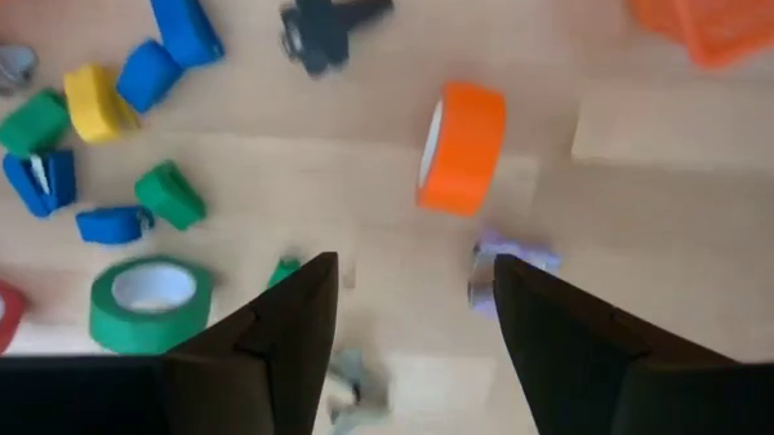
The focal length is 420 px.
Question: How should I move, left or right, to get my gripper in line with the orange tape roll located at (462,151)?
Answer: right

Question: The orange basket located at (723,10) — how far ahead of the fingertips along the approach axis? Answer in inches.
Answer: 4.7 inches

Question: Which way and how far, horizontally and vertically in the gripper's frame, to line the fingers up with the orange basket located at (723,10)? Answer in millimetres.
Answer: right by 151 millimetres, up by 71 millimetres

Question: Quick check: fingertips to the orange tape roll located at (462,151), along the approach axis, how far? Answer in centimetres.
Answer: 6.9 centimetres

